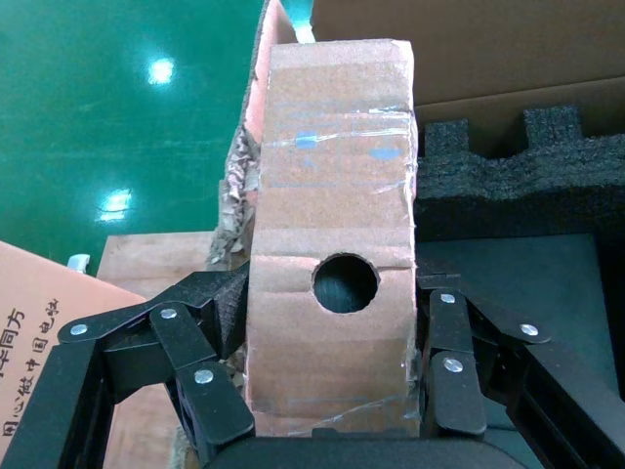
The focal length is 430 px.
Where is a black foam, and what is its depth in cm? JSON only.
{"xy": [606, 186], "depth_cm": 35.1}
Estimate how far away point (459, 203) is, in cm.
40.1
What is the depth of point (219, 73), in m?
1.453
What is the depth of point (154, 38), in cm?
162.3
